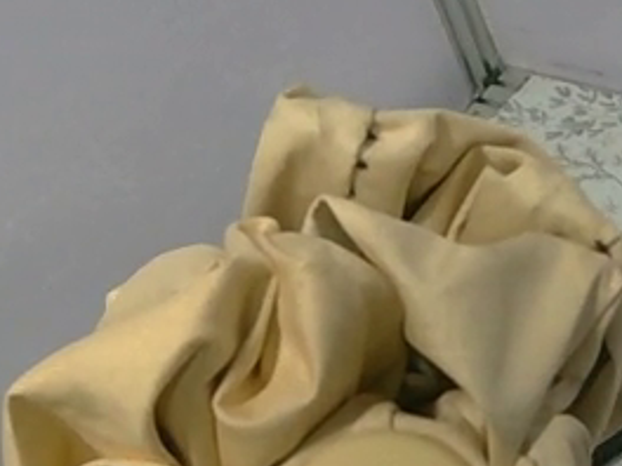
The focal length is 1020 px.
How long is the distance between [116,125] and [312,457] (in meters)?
0.832

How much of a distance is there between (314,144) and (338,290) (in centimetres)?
2.0

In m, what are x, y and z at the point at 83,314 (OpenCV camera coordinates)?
(-0.201, 0.074, 0.920)

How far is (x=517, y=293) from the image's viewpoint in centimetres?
9.0

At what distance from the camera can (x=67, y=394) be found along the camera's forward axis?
0.312 feet

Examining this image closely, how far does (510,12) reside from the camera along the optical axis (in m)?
1.042

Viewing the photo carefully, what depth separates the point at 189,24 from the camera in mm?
909

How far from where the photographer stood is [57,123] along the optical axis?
2.823ft

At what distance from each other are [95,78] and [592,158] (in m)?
0.444

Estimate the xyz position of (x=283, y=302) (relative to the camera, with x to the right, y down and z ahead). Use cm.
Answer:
(-0.2, 0.6, 8.8)

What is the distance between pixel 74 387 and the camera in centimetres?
9.5

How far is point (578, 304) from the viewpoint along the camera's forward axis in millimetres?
91

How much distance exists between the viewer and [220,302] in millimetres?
90

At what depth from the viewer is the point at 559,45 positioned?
1.023 m

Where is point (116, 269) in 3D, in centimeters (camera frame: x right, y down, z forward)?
(-17.3, 3.5, 93.0)
